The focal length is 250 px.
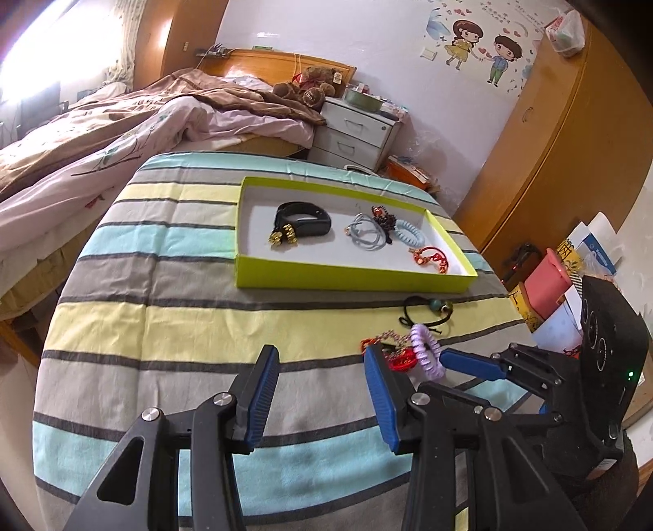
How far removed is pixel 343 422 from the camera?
0.152 m

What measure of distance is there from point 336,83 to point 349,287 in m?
1.567

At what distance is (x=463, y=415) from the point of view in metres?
0.070

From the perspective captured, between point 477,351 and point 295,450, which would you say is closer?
point 295,450

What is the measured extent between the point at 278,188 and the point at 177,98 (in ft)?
2.129

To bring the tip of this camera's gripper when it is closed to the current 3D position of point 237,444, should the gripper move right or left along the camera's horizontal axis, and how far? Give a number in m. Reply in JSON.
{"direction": "left", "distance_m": 0.026}

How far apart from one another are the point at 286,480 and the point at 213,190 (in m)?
0.318

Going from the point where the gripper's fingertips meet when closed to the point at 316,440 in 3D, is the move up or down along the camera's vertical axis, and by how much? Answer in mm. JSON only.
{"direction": "down", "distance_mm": 64}

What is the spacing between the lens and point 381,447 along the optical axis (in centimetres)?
14.4

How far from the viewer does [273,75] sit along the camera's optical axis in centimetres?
136.4

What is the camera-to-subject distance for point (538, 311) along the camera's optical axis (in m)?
0.727

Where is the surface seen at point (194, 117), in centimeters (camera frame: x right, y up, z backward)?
(-39.5, 51.4, -56.1)

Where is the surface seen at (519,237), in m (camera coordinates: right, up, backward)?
(0.815, 0.201, -0.799)

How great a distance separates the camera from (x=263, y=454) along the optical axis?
0.401ft

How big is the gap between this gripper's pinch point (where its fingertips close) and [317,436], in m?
0.062

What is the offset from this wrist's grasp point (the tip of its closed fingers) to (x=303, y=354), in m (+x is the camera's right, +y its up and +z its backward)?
(-0.014, -0.015, -0.048)

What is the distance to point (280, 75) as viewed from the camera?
4.443ft

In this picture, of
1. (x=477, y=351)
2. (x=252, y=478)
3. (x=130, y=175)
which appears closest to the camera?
(x=252, y=478)

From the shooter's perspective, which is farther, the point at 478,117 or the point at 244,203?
the point at 478,117

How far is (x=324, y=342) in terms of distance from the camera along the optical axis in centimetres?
19.1

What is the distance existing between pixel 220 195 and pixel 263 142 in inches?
32.23

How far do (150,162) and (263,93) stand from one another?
114.4cm

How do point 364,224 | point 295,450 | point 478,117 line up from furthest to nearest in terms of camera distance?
point 478,117
point 364,224
point 295,450

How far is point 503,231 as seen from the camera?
0.821m

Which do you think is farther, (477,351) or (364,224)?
(364,224)

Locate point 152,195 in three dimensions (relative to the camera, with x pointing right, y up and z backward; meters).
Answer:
(-0.213, 0.112, -0.244)

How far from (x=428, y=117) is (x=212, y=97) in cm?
129.8
